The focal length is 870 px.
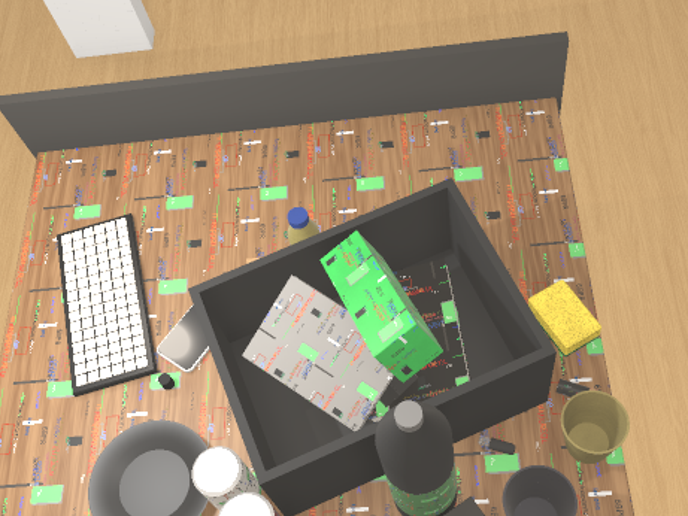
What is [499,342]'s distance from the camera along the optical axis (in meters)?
1.27

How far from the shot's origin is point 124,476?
4.093 feet

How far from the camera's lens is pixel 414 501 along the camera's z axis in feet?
3.47

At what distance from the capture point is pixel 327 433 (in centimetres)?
123.9

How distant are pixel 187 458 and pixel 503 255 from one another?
1.855 ft

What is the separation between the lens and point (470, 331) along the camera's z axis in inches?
50.71

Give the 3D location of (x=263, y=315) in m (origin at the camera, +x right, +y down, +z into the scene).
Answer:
(-0.121, 0.087, 1.307)

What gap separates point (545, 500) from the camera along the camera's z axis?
1.15 meters

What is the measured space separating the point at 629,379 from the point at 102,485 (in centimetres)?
130.1

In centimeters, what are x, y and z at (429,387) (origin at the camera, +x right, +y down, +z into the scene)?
(11.7, 17.7, 118.7)

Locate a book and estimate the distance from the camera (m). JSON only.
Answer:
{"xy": [320, 354], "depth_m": 1.144}

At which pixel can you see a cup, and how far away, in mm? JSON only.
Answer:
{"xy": [539, 503], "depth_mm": 1147}

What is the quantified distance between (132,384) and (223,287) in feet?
0.82

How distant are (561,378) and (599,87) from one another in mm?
1480

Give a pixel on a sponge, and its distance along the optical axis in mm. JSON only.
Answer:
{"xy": [564, 318], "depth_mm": 1244}

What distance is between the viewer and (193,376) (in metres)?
1.32

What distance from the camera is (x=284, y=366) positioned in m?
1.15
